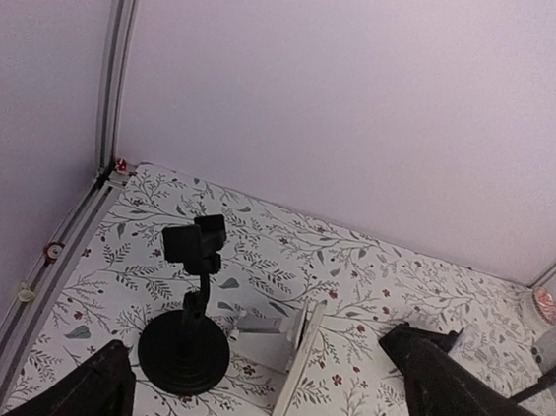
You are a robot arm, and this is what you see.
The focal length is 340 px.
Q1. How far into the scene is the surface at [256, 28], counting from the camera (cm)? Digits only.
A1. 44.0

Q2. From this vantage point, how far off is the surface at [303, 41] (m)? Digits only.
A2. 0.452

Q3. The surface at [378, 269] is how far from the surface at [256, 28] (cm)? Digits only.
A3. 48.1

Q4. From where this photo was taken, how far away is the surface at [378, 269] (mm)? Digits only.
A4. 625

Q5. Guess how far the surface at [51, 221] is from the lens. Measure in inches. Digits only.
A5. 17.5

